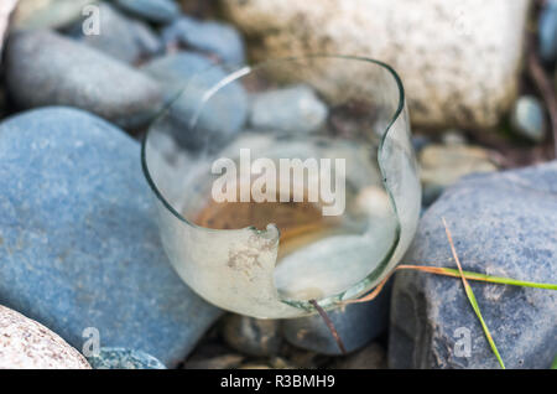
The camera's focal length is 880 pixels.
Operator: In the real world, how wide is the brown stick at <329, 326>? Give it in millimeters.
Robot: 2 mm.
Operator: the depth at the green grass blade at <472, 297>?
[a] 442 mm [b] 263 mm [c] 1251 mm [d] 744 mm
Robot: b
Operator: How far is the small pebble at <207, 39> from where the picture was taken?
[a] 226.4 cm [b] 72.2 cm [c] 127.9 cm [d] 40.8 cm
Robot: d
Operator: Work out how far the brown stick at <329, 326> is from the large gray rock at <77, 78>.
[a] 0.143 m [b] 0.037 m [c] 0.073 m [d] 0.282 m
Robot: a
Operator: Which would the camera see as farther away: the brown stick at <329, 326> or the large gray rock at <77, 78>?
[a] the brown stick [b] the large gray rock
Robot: b
